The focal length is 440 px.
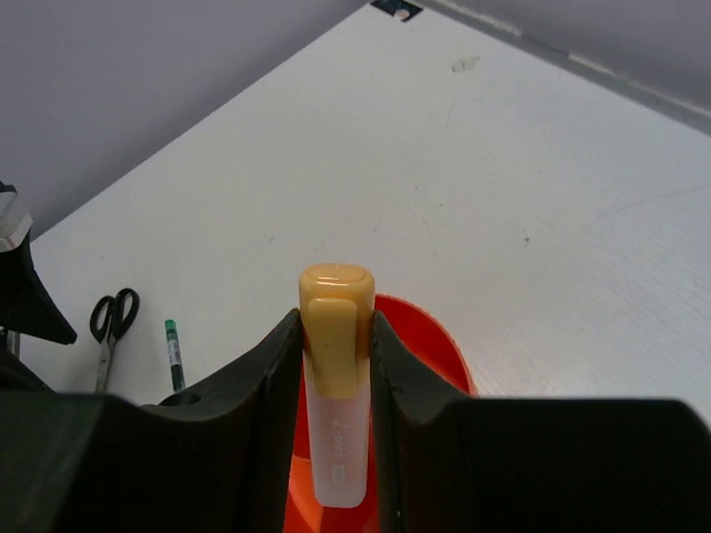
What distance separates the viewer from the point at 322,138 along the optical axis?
0.538 m

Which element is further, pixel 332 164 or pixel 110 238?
pixel 110 238

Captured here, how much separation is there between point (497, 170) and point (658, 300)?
0.588 feet

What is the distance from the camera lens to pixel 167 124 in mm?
691

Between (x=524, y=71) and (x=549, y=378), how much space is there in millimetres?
341

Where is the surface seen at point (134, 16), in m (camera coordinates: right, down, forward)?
(-0.300, -0.350, 0.585)

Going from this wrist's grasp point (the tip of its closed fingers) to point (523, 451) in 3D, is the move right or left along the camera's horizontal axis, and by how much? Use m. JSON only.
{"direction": "right", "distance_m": 0.018}

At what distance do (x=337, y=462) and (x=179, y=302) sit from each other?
0.364m

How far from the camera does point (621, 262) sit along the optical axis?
322mm

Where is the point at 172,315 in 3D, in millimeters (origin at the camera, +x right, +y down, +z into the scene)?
(-199, 46, 471)

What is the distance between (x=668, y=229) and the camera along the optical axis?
32.1 centimetres

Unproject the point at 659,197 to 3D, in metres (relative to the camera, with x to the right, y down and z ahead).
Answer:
(0.238, -0.060, 0.337)

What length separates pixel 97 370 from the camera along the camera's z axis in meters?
0.469

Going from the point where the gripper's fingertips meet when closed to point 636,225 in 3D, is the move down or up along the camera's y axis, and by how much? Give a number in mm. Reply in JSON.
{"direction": "up", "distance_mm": 53}

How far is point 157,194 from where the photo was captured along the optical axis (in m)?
0.612

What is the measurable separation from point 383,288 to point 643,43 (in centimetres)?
33.1

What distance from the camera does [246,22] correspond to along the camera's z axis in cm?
65.2

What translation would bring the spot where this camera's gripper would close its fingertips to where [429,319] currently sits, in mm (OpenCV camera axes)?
(49, 10, 102)

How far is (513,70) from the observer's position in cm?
47.6

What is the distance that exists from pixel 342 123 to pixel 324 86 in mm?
99

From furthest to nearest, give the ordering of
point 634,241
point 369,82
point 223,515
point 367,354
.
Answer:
1. point 369,82
2. point 634,241
3. point 367,354
4. point 223,515

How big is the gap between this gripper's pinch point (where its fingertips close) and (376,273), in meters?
0.253

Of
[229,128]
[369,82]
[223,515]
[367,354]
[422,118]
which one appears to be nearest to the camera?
[223,515]

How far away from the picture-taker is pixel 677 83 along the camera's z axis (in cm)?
38.8

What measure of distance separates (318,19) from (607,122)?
1.638ft

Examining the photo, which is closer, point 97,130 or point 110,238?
point 110,238

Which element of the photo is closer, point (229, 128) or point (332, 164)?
point (332, 164)
